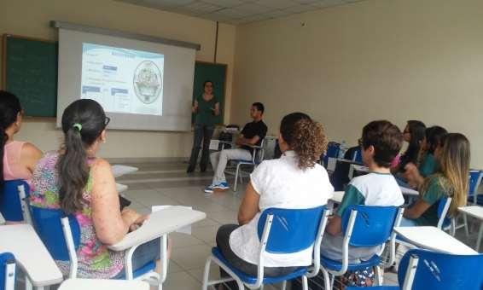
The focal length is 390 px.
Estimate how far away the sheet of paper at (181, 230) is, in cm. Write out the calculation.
Endpoints: (151, 208), (192, 208)
Actual size ≈ 19.5 cm
Apparent size = 192 − 151 = 41 px
Depth = focal length × actual size / apparent size = 390 × 19.5 / 41 = 185.5 cm
